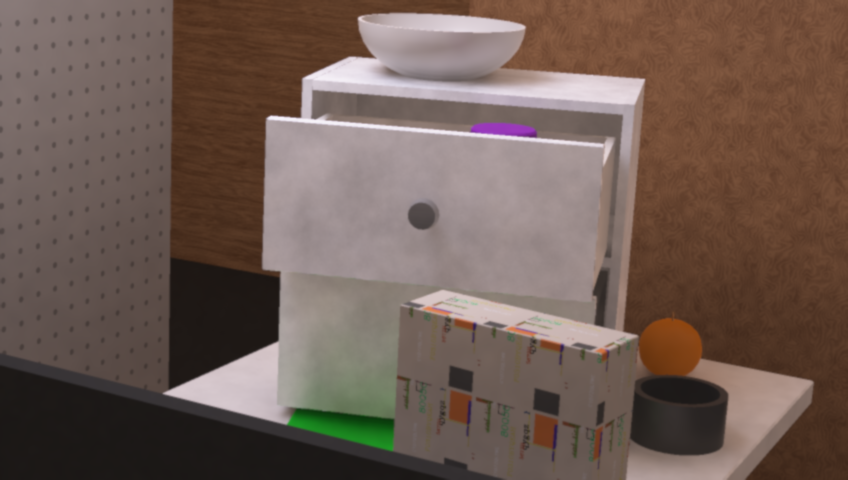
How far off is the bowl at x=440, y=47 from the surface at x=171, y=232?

3.17 m.

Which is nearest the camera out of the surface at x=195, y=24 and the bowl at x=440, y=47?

The bowl at x=440, y=47.

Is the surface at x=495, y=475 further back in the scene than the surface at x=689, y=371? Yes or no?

No.

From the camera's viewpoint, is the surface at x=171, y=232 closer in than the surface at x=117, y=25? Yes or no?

No.

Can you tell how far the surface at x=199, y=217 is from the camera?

4.47 m.

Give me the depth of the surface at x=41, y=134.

1.77 m.

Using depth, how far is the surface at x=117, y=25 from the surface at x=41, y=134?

0.18 m.

